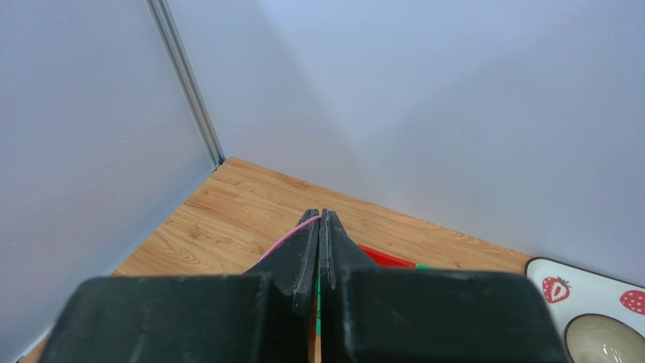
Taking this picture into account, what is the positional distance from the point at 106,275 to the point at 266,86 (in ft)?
1.92

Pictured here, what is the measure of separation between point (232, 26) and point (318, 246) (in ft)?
2.26

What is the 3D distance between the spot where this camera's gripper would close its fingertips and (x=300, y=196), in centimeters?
73.2

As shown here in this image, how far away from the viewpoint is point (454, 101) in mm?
551

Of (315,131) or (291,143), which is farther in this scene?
(291,143)

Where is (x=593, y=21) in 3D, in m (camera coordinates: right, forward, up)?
(0.340, 0.398, 0.195)

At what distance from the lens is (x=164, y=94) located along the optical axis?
816mm

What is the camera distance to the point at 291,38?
2.048 ft

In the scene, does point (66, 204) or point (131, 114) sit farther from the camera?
point (131, 114)

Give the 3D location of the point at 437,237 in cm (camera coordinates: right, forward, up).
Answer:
(27.7, 75.3, -13.2)

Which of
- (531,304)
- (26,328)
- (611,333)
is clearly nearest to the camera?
(531,304)

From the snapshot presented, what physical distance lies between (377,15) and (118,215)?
733 millimetres

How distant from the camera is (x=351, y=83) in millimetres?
628

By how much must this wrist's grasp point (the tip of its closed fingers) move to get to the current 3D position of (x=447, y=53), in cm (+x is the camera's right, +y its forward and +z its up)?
(20.2, 35.5, 21.5)

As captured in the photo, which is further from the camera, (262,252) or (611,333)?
(262,252)

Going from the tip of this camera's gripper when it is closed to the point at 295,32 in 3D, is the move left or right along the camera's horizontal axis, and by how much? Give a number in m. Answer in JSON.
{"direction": "left", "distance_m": 0.042}

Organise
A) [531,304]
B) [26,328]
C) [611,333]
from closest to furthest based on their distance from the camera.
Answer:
[531,304] → [611,333] → [26,328]

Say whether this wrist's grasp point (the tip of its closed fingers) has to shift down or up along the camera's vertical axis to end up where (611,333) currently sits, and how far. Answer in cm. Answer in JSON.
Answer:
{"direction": "down", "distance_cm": 23.5}

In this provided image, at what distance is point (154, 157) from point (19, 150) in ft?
0.93

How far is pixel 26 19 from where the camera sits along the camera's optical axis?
54.6 centimetres

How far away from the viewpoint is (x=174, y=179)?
91.6 centimetres

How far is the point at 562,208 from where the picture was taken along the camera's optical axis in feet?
1.93

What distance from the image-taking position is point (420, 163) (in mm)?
677

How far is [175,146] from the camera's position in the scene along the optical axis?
0.89 m

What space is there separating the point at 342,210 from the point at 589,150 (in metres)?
0.51

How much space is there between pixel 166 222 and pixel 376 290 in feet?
3.01

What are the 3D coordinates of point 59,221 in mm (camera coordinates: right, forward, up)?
(-544, 676, -87)
